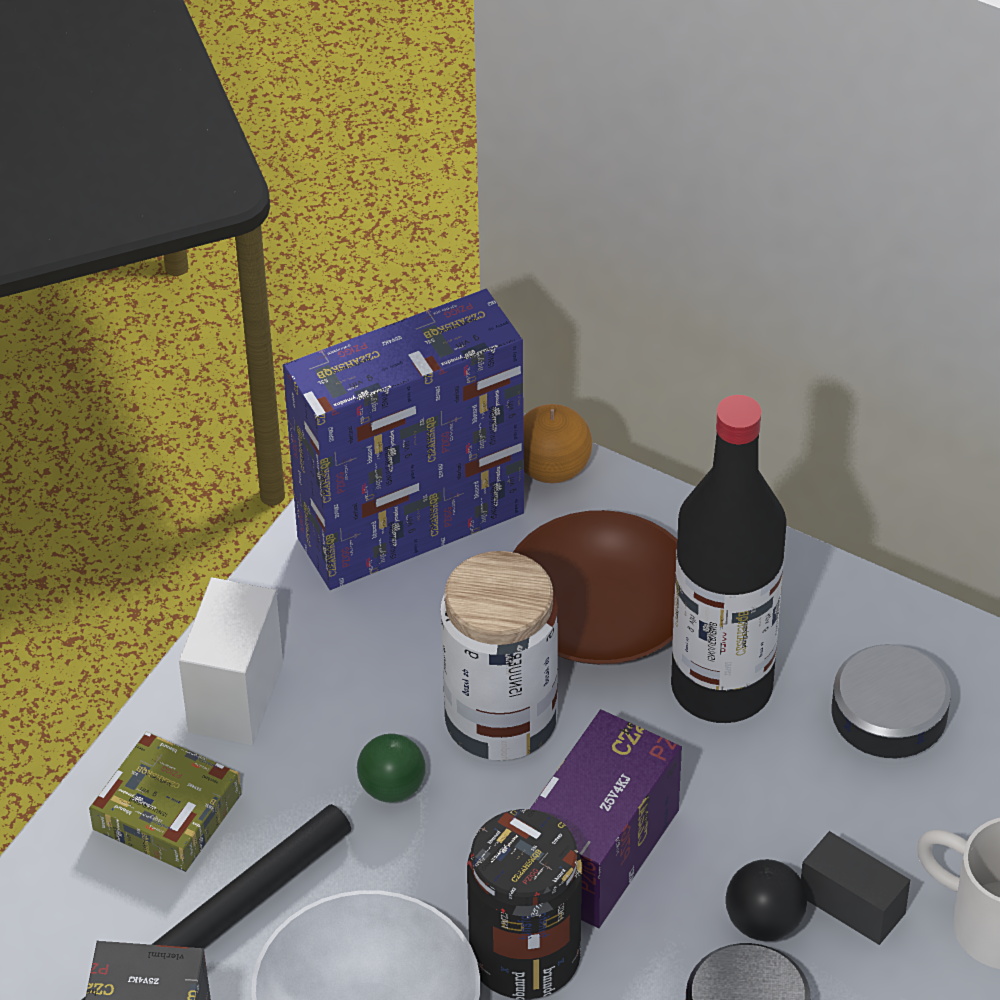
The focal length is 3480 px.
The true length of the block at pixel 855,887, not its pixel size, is 0.08 meters.
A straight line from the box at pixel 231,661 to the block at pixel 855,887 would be 0.47 meters long.
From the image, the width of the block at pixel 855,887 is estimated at 0.05 meters.
